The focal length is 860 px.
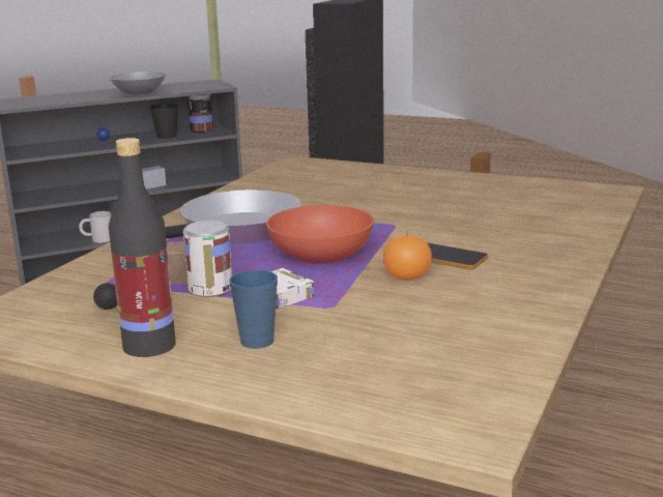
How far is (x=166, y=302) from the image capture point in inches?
47.18

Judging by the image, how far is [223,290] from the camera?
4.590 feet

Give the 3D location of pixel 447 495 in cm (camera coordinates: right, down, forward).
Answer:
(26.6, 56.9, 199.4)

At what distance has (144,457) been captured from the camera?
216.3cm

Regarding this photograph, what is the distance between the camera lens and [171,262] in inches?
56.75

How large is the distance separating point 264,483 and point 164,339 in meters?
0.950

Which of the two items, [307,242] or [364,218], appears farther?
[364,218]

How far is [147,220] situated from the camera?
114.8 centimetres

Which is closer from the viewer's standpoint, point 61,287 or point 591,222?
point 61,287

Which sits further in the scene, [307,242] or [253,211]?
[253,211]

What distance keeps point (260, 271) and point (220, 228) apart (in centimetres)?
17.5

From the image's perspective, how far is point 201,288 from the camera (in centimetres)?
138.9

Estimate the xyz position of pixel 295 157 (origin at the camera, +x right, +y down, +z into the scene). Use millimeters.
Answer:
(-94, -238, 2266)

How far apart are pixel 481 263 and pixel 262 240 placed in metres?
0.419

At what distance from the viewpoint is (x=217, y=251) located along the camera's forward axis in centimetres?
137.2

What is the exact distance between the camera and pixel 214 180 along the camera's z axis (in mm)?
2858

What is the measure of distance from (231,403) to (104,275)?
52.3 cm
